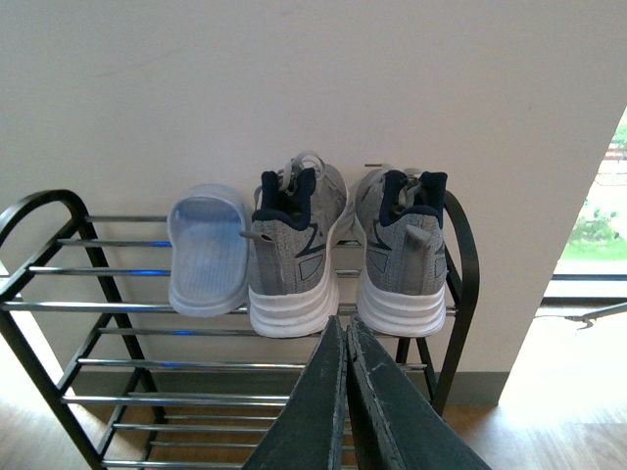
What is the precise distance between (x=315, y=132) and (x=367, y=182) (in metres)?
0.101

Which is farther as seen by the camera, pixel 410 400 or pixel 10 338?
pixel 10 338

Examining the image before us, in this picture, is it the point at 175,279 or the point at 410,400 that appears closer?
the point at 410,400

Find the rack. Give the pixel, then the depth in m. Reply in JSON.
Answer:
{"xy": [460, 283], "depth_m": 0.380}

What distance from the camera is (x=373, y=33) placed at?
16.36 inches

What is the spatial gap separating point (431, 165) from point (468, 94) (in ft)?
0.308

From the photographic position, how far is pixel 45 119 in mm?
470

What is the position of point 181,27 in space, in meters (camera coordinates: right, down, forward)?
(-0.142, -0.227, 0.415)

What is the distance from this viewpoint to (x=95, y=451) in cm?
59.1

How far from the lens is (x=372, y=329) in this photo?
331mm

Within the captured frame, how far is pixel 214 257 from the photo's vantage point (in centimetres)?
42.9

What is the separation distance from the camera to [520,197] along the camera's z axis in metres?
0.531

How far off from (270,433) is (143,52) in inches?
18.67

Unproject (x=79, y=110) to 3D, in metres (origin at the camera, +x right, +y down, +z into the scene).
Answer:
(-0.281, -0.156, 0.464)

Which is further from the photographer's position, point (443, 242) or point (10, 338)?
point (10, 338)

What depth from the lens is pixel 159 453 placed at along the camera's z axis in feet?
2.475

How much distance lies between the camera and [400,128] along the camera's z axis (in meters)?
0.472

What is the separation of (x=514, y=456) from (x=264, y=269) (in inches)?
28.35
